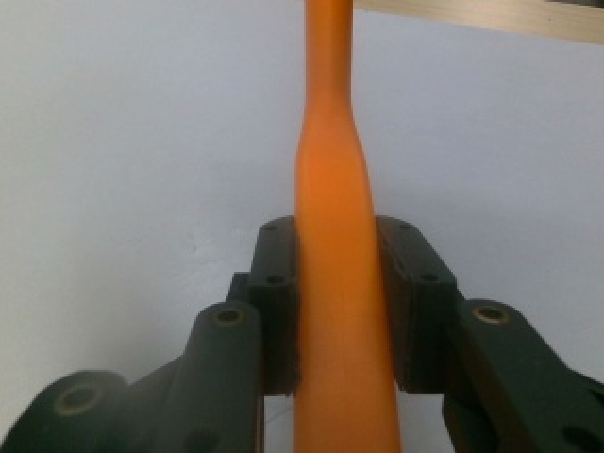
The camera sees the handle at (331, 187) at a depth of 116 millimeters.
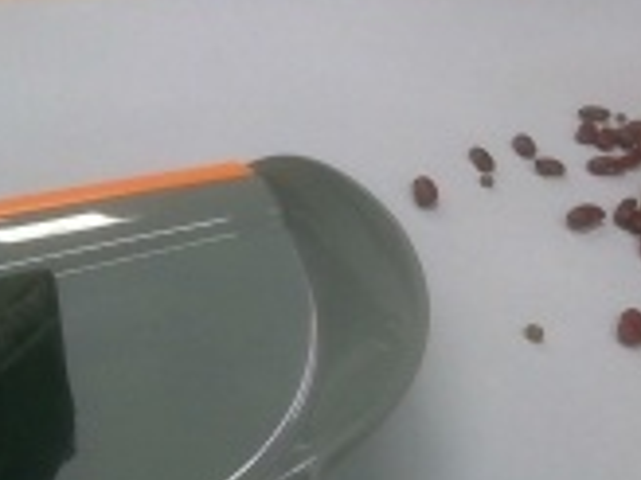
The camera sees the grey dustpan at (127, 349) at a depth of 210 millimeters.
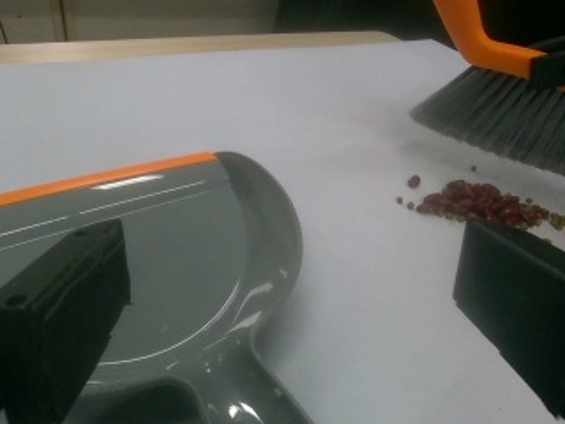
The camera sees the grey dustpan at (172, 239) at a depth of 206 millimeters.
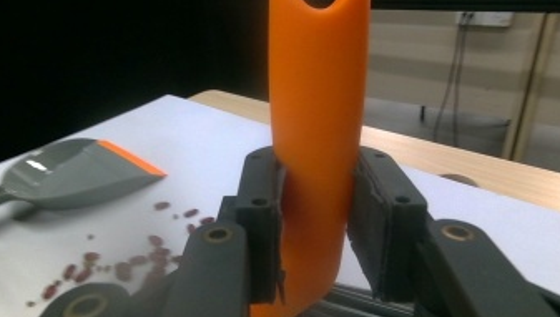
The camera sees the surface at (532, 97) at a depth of 1253 millimeters.
